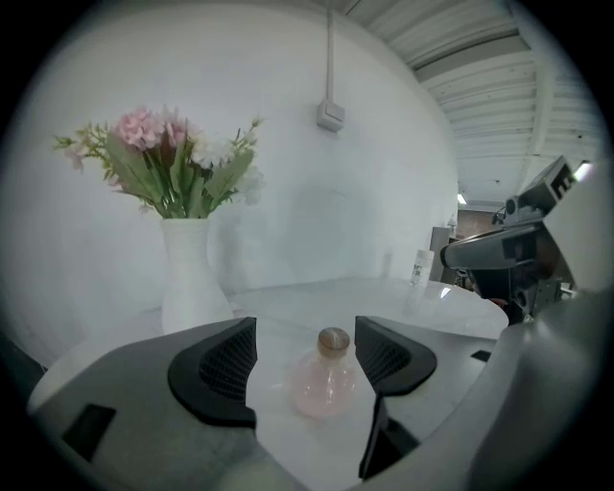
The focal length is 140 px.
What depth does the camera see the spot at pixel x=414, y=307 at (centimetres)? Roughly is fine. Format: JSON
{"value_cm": 35}
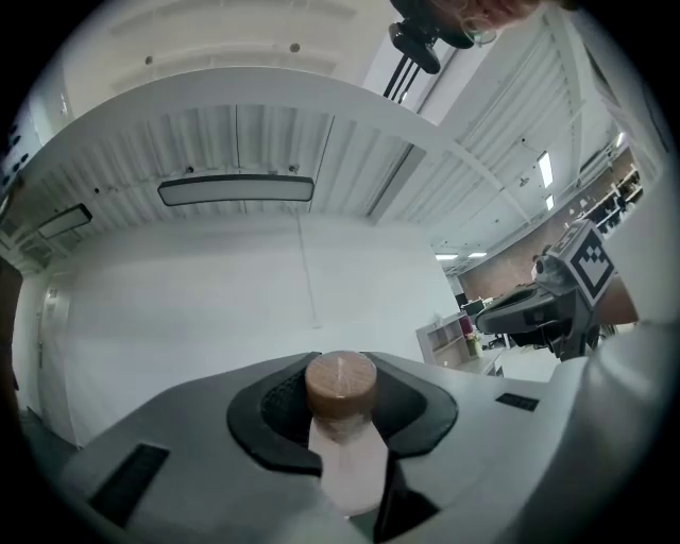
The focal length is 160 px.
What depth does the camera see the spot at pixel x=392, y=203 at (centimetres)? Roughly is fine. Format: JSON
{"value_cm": 173}
